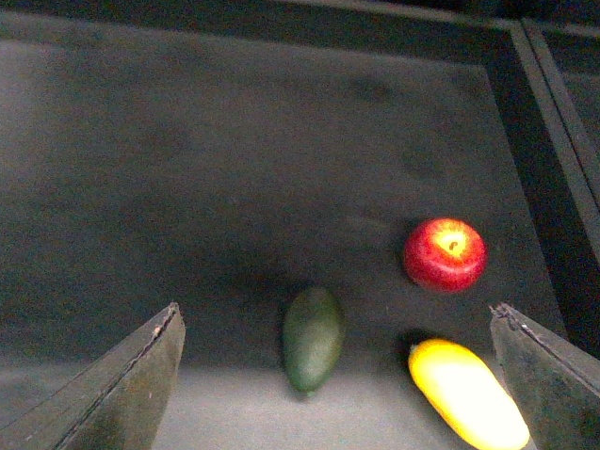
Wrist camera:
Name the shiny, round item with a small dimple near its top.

It looks like an apple.

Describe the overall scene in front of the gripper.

A few fruit-like or vegetable-like items rest on a flat surface with a raised border along its far and right sides. The gripper's two fingers reach in from the lower left and lower right.

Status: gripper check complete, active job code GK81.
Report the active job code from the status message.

GK81

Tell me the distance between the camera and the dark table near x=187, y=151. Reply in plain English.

Maybe 0.467 m.

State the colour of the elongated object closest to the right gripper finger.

It is yellow.

